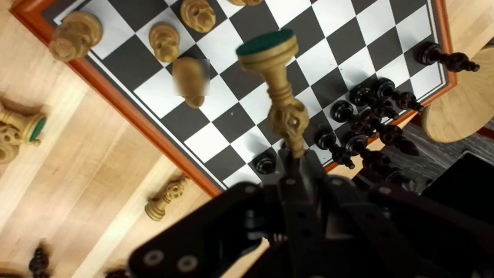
Locate the dark square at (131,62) first; is the chess board at (361,36) on its left or right side in the image? Answer in JSON. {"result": "right"}
In terms of width, is the dark square larger than 20 mm? Answer in JSON. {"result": true}
